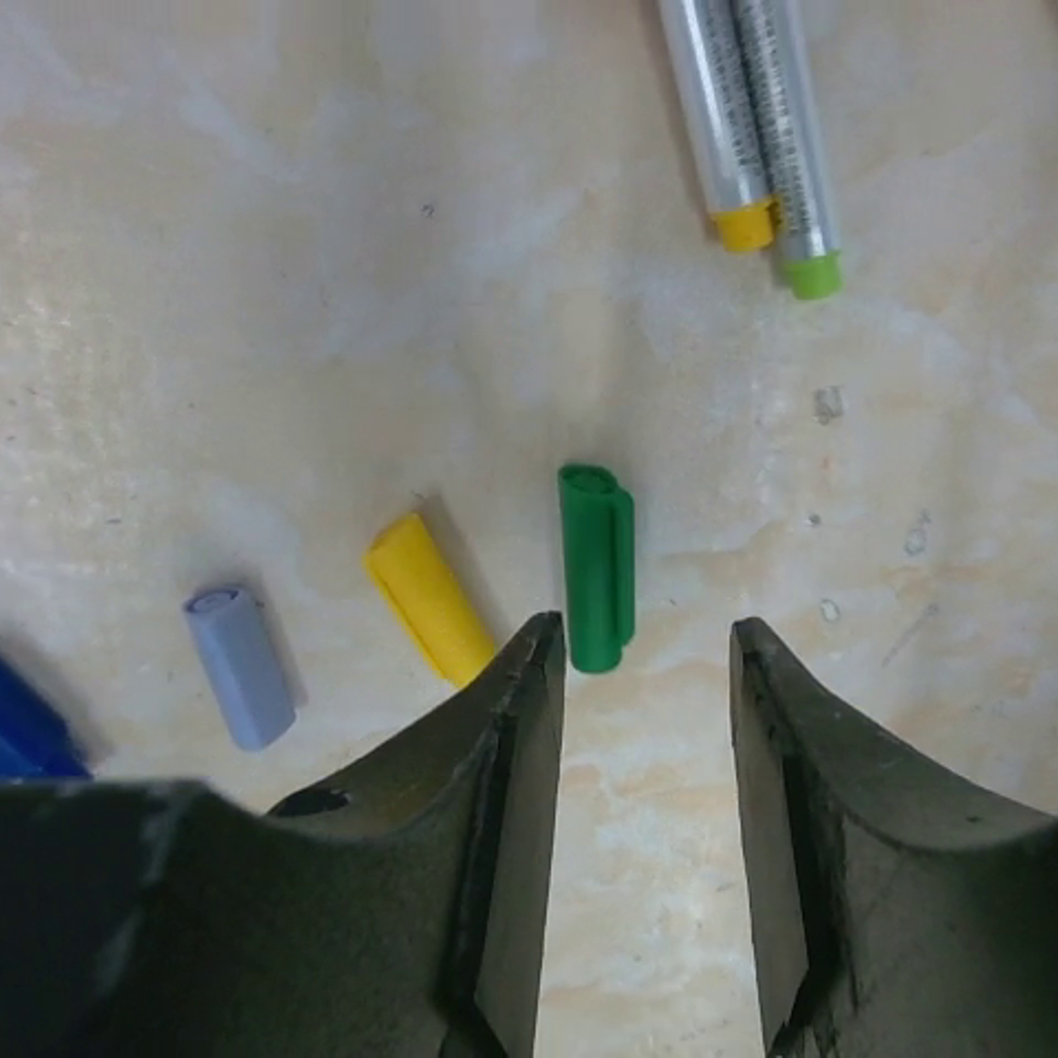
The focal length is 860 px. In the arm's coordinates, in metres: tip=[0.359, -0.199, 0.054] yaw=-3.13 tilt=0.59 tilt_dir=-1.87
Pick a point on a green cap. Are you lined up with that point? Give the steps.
Green cap: at (594, 567)
Going straight down, the gripper lands at: (630, 593)
Gap right in the image ≈ -0.007 m
Gap up in the image ≈ 0.006 m
Image right, in the arm's axes = (cos(yaw), sin(yaw)) = (cos(-3.13), sin(-3.13)) = (-1.000, -0.012)
Image up, in the arm's axes = (-sin(yaw), cos(yaw)) = (0.012, -1.000)
Move = gap right × image right + gap up × image up = -0.007 × (-1.000, -0.012) + 0.006 × (0.012, -1.000) = (0.007, -0.006) m
New position = tip + move = (0.359, -0.199) + (0.007, -0.006) = (0.366, -0.205) m
Distance to move = √(0.007² + (-0.006)²) = 0.009 m
Lined up (within 0.02 m)? 0.009 < 0.02, so yes
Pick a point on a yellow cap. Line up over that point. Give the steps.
Yellow cap: at (430, 596)
Going straight down, the gripper lands at: (630, 593)
Gap right in the image ≈ -0.038 m
Gap up in the image ≈ 0.002 m
Image right, in the arm's axes = (cos(yaw), sin(yaw)) = (cos(-3.13), sin(-3.13)) = (-1.000, -0.012)
Image up, in the arm's axes = (-sin(yaw), cos(yaw)) = (0.012, -1.000)
Move = gap right × image right + gap up × image up = -0.038 × (-1.000, -0.012) + 0.002 × (0.012, -1.000) = (0.038, -0.002) m
New position = tip + move = (0.359, -0.199) + (0.038, -0.002) = (0.397, -0.201) m
Distance to move = √(0.038² + (-0.002)²) = 0.038 m
Already lined up (within 0.02 m)? 0.038 ≥ 0.02, so no
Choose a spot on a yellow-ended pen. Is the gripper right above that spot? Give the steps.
Yellow-ended pen: at (713, 111)
Going straight down, the gripper lands at: (630, 593)
Gap right in the image ≈ 0.014 m
Gap up in the image ≈ 0.086 m
Image right, in the arm's axes = (cos(yaw), sin(yaw)) = (cos(-3.13), sin(-3.13)) = (-1.000, -0.012)
Image up, in the arm's axes = (-sin(yaw), cos(yaw)) = (0.012, -1.000)
Move = gap right × image right + gap up × image up = 0.014 × (-1.000, -0.012) + 0.086 × (0.012, -1.000) = (-0.013, -0.086) m
New position = tip + move = (0.359, -0.199) + (-0.013, -0.086) = (0.346, -0.285) m
Distance to move = √((-0.013)² + (-0.086)²) = 0.087 m
Lined up (within 0.02 m)? 0.087 ≥ 0.02, so no
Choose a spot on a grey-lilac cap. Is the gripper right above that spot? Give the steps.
Grey-lilac cap: at (239, 662)
Going straight down, the gripper lands at: (630, 593)
Gap right in the image ≈ -0.074 m
Gap up in the image ≈ -0.009 m
Image right, in the arm's axes = (cos(yaw), sin(yaw)) = (cos(-3.13), sin(-3.13)) = (-1.000, -0.012)
Image up, in the arm's axes = (-sin(yaw), cos(yaw)) = (0.012, -1.000)
Move = gap right × image right + gap up × image up = -0.074 × (-1.000, -0.012) + (-0.009) × (0.012, -1.000) = (0.074, 0.010) m
New position = tip + move = (0.359, -0.199) + (0.074, 0.010) = (0.433, -0.189) m
Distance to move = √(0.074² + 0.010²) = 0.075 m
Lined up (within 0.02 m)? 0.075 ≥ 0.02, so no
